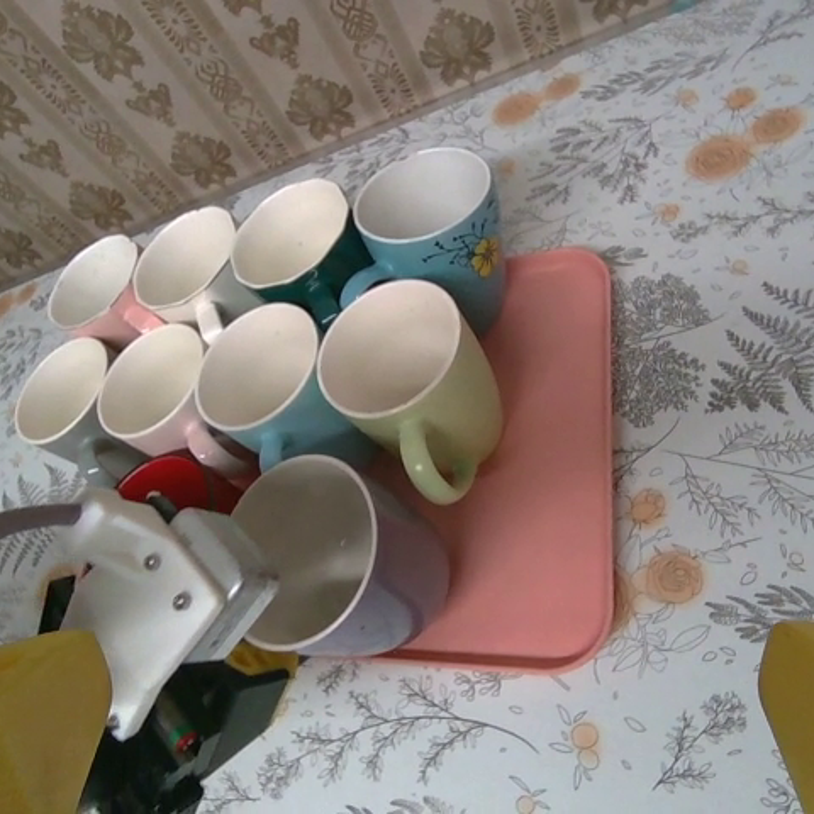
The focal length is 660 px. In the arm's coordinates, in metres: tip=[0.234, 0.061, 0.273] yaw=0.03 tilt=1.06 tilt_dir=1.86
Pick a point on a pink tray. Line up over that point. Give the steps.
Pink tray: at (528, 535)
Where the gripper would land: (667, 765)
Error right in the picture ≈ -0.052 m
Error up in the picture ≈ 0.117 m
Picture right, in the arm's axes = (cos(yaw), sin(yaw)) = (cos(0.03), sin(0.03)) = (1.000, 0.030)
Picture up, in the arm's axes = (-sin(yaw), cos(yaw)) = (-0.030, 1.000)
Move = error right × picture right + error up × picture up = -0.052 × (1.000, 0.030) + 0.117 × (-0.030, 1.000) = (-0.056, 0.115) m
New position = tip + move = (0.234, 0.061) + (-0.056, 0.115) = (0.178, 0.176) m
Length of the move = √((-0.056)² + 0.115²) = 0.128 m
Lined up to begin with (within 0.02 m)? 0.128 ≥ 0.02, so no
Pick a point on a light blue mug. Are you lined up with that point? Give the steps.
Light blue mug: at (426, 212)
Where the gripper would land: (667, 765)
Error right in the picture ≈ -0.074 m
Error up in the picture ≈ 0.303 m
Picture right, in the arm's axes = (cos(yaw), sin(yaw)) = (cos(0.03), sin(0.03)) = (1.000, 0.030)
Picture up, in the arm's axes = (-sin(yaw), cos(yaw)) = (-0.030, 1.000)
Move = error right × picture right + error up × picture up = -0.074 × (1.000, 0.030) + 0.303 × (-0.030, 1.000) = (-0.083, 0.301) m
New position = tip + move = (0.234, 0.061) + (-0.083, 0.301) = (0.151, 0.362) m
Length of the move = √((-0.083)² + 0.301²) = 0.312 m
Lined up (within 0.02 m)? 0.312 ≥ 0.02, so no
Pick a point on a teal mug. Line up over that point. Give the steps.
Teal mug: at (297, 246)
Where the gripper would land: (667, 765)
Error right in the picture ≈ -0.157 m
Error up in the picture ≈ 0.295 m
Picture right, in the arm's axes = (cos(yaw), sin(yaw)) = (cos(0.03), sin(0.03)) = (1.000, 0.030)
Picture up, in the arm's axes = (-sin(yaw), cos(yaw)) = (-0.030, 1.000)
Move = error right × picture right + error up × picture up = -0.157 × (1.000, 0.030) + 0.295 × (-0.030, 1.000) = (-0.166, 0.290) m
New position = tip + move = (0.234, 0.061) + (-0.166, 0.290) = (0.068, 0.351) m
Length of the move = √((-0.166)² + 0.290²) = 0.334 m
Lined up to begin with (within 0.02 m)? 0.334 ≥ 0.02, so no
